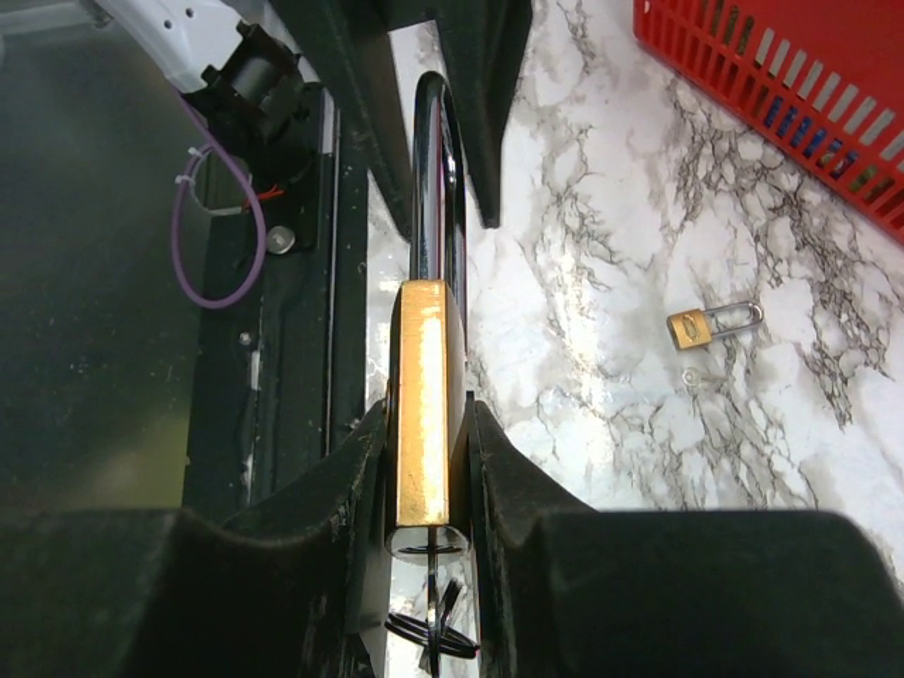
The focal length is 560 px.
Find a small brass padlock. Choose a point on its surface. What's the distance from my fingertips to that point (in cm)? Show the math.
Where the fingertips would meet: pixel (433, 415), depth ≈ 14.9 cm
Small brass padlock: pixel (688, 325), depth ≈ 45.1 cm
Forward = object depth - fingertip depth = 45.1 - 14.9 = 30.2 cm
Right of the fingertips ≈ 19.6 cm
Down from the fingertips ≈ -3.3 cm
Straight-line distance = √(forward² + right² + down²) = √(30.2² + 19.6² + (-3.3)²) = 36.2 cm
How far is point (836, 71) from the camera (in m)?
0.389
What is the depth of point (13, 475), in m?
0.505
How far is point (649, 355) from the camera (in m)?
0.458
